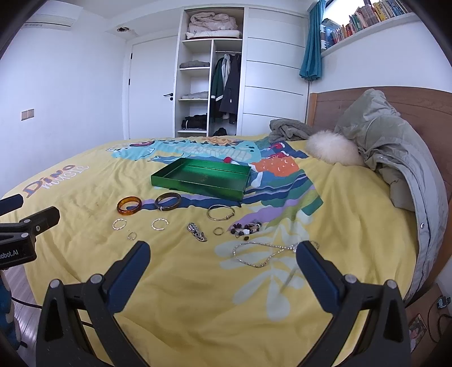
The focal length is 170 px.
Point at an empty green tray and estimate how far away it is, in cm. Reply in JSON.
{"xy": [198, 189], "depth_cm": 50.3}
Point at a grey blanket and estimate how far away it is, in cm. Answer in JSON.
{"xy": [288, 130], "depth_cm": 94.8}
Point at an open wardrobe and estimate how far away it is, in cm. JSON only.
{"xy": [212, 73], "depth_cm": 160.3}
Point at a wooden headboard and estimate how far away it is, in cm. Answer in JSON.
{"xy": [325, 110], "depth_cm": 109.6}
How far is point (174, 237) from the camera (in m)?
0.345
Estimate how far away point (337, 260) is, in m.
0.224
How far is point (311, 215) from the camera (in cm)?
35.9
